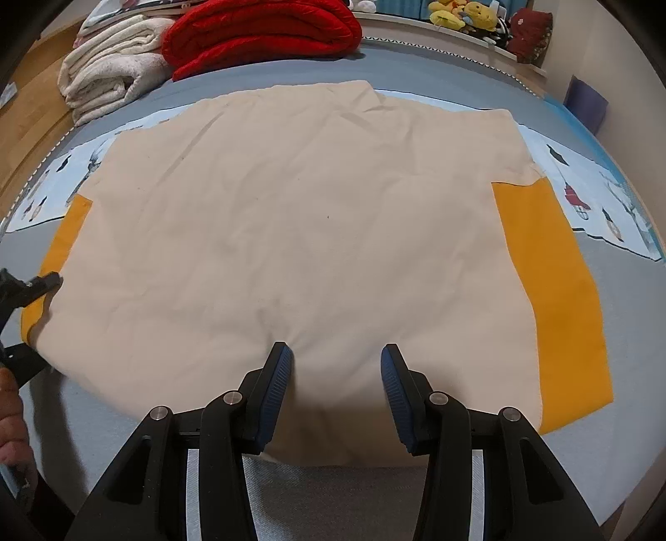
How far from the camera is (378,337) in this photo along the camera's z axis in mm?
140

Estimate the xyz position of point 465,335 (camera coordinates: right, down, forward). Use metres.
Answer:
(0.081, 0.033, 0.141)

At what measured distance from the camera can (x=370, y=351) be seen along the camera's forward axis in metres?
0.14

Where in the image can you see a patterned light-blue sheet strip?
[600,199]

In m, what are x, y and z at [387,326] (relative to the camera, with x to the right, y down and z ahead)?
(0.031, 0.026, 0.143)

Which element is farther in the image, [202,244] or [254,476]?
[202,244]

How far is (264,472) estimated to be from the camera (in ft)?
0.36

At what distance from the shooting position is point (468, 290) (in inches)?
6.08

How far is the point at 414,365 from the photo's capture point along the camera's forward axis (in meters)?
0.13

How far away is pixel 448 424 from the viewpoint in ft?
0.20

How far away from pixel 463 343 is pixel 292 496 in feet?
0.44

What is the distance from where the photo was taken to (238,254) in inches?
6.43

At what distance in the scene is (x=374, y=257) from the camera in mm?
161

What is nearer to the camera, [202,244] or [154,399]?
[154,399]

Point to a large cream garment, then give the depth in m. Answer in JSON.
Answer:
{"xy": [300, 216], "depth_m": 0.176}

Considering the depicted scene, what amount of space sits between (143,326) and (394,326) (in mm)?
166

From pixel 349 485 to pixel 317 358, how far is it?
0.253ft

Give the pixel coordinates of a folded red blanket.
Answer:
(262, 34)

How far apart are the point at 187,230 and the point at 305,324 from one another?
0.12 meters

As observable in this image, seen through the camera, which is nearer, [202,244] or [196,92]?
[202,244]
